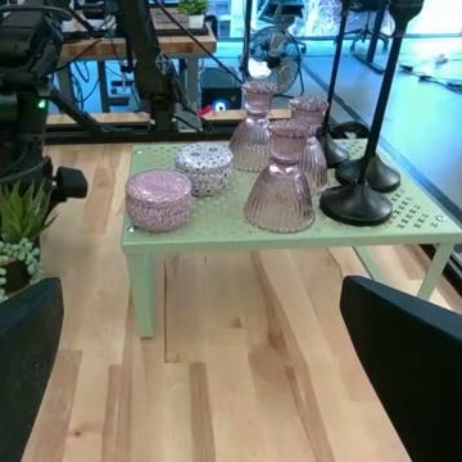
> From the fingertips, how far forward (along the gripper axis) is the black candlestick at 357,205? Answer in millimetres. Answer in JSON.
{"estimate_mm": 286}
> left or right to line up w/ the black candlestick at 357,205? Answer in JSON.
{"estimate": "right"}
